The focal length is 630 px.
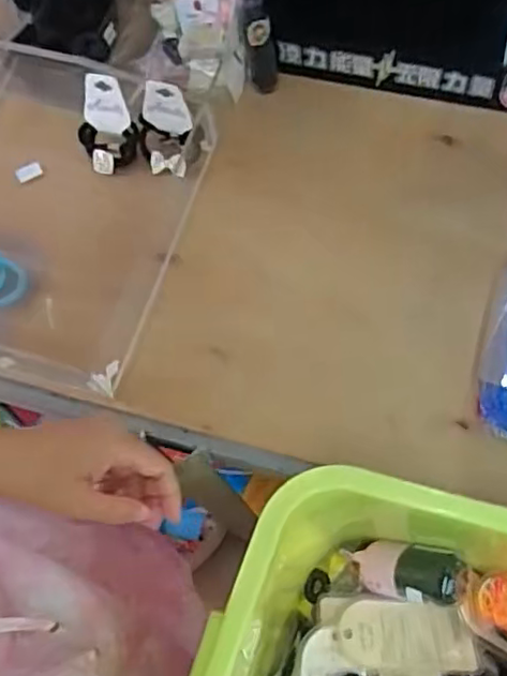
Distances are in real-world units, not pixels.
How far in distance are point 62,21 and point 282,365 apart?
39.6 centimetres

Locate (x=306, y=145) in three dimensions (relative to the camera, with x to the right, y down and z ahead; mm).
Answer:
(59, -187, 665)

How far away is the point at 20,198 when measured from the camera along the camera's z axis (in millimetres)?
672

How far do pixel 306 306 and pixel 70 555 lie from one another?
329 mm

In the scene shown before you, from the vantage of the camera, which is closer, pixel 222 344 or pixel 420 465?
pixel 420 465

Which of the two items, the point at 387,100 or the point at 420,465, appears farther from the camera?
the point at 387,100

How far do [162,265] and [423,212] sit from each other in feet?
0.831

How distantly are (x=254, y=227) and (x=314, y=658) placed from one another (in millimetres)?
413

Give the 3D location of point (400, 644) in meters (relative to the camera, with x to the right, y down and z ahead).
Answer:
(0.142, 0.296, 0.560)

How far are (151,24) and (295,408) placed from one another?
0.429 metres

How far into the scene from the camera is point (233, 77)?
0.672 meters

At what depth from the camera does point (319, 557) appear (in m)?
0.631

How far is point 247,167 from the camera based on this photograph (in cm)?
66.3

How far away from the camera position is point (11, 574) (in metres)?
0.470

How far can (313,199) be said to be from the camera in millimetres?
647

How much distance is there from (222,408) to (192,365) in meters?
0.047

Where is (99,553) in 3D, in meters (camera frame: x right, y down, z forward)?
(-0.160, 0.234, 0.677)

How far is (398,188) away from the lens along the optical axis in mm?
630

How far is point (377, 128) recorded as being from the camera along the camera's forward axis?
25.57 inches

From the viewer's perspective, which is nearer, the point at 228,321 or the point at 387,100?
the point at 228,321

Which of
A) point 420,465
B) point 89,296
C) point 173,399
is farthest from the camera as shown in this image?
point 89,296

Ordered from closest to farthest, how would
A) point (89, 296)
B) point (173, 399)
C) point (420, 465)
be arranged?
point (420, 465)
point (173, 399)
point (89, 296)

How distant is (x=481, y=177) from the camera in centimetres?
61.2
